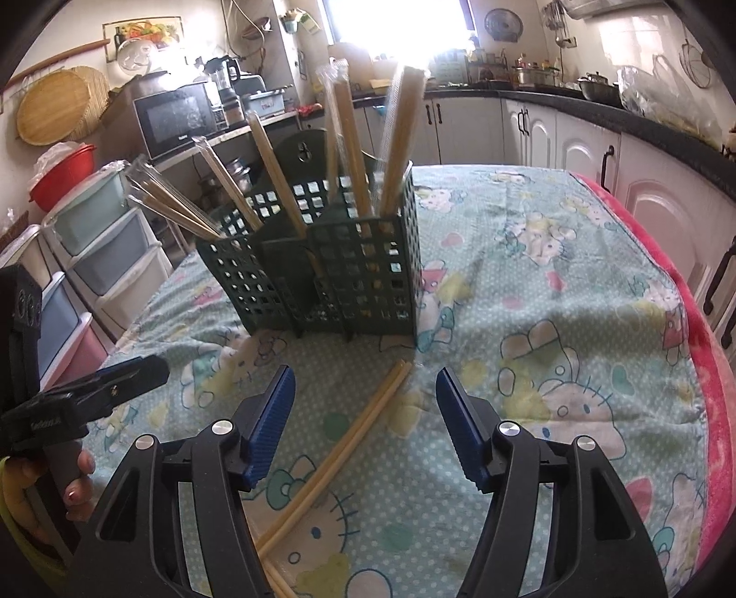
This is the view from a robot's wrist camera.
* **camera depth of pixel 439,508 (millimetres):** 123
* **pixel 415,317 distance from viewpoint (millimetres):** 207
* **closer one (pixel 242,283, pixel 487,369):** pixel 487,369
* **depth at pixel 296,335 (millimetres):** 252
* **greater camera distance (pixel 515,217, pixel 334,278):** pixel 515,217
